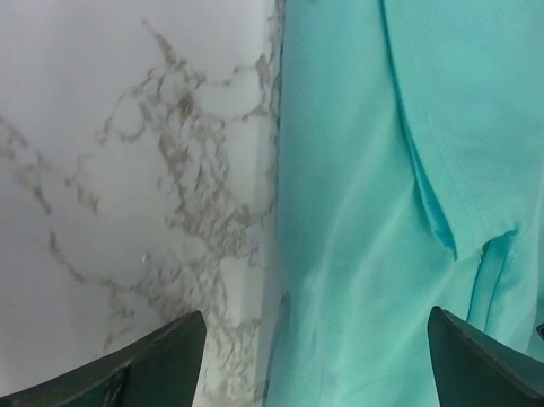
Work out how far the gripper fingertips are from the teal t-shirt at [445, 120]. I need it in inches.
3.8 in, roughly.

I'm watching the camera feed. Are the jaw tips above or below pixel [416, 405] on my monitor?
In the photo, the jaw tips are above pixel [416, 405].

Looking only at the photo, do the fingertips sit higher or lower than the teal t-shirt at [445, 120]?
The fingertips are lower in the photo.

